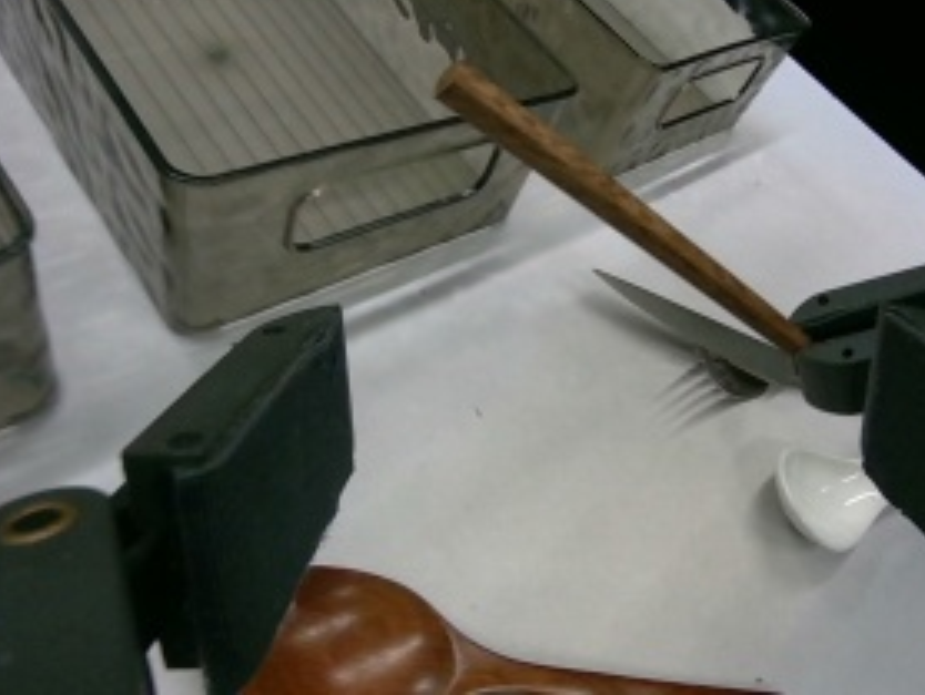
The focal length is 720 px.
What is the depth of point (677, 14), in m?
0.448
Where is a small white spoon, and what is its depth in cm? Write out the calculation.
Location: (830, 497)
Edge pixels: (798, 449), (857, 541)
Apparent span = √((857 − 798)² + (541 − 449)²) = 109 px
Real span ≈ 4.1 cm
Depth = focal length × real span ÷ apparent span = 720 × 4.1 ÷ 109 = 27.1 cm
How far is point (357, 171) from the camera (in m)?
0.224
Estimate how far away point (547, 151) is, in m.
0.129
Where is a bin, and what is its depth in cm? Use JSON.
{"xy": [264, 81], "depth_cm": 31.8}
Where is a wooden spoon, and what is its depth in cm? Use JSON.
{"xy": [397, 646], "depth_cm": 19.3}
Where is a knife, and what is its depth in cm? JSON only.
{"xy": [687, 327], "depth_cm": 31.4}
